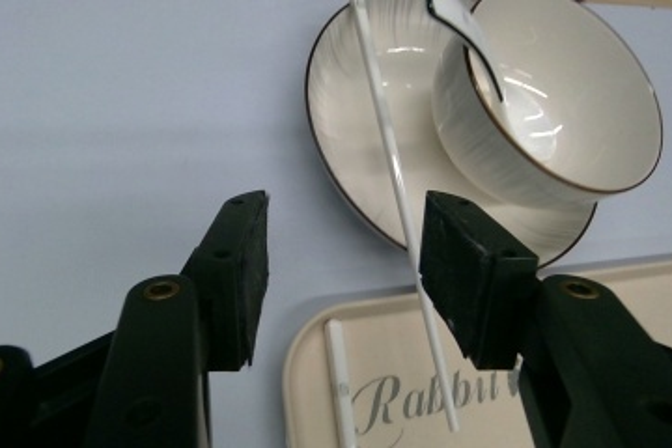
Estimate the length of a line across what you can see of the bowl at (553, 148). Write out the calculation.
Physical size ≈ 11.5 cm
Opposite edges: (434, 103), (656, 103)
Size in the image = 656 − 434 = 222 px
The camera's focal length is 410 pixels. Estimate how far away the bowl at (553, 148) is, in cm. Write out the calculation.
Depth = focal length × physical size ÷ size in the image = 410 × 11.5 ÷ 222 = 21.2 cm
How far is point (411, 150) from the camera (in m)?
0.238
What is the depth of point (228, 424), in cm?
17.4
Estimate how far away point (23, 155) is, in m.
0.183
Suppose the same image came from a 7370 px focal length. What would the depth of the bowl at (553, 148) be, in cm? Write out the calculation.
Depth = focal length × physical size ÷ size in the image = 7370 × 11.5 ÷ 222 = 381.8 cm
